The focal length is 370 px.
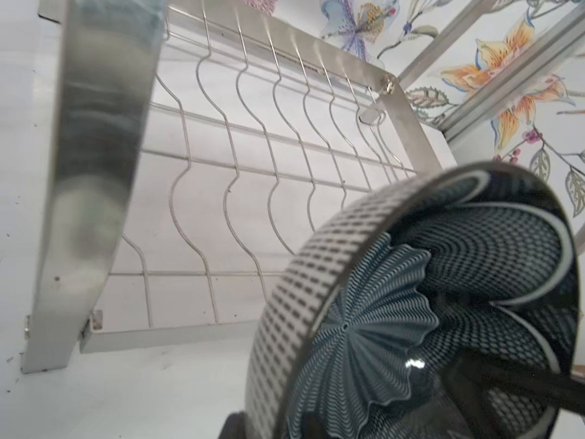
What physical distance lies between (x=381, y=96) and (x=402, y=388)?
1.366ft

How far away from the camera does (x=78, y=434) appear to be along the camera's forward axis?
0.180 meters

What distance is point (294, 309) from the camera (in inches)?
2.96

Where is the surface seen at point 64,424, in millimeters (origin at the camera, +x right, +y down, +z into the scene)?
(-116, 97, 179)

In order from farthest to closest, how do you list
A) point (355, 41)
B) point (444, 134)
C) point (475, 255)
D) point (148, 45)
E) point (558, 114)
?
point (444, 134) → point (558, 114) → point (355, 41) → point (475, 255) → point (148, 45)

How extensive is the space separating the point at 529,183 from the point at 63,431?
0.222 m

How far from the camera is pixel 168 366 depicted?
221 millimetres

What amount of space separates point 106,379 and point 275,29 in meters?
0.333

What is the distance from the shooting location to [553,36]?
602mm

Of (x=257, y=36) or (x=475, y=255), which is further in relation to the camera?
(x=257, y=36)

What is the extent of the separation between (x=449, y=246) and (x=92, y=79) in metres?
0.114

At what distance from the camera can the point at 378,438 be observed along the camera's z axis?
13.2 cm

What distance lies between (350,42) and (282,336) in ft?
1.822

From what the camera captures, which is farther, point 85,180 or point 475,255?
point 475,255

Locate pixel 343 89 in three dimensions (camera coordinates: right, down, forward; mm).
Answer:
(59, -147, 453)

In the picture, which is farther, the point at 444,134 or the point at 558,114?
the point at 444,134

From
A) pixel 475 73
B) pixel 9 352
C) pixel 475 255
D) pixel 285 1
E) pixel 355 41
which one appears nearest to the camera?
pixel 475 255

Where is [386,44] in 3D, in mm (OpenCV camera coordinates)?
(141, -248, 576)

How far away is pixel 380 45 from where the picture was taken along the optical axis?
1.880 ft

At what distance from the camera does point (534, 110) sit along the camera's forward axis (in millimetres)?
637

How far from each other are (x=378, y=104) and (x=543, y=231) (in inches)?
15.94

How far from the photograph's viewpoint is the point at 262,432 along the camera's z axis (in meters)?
0.072

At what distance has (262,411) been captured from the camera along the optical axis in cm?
7.4
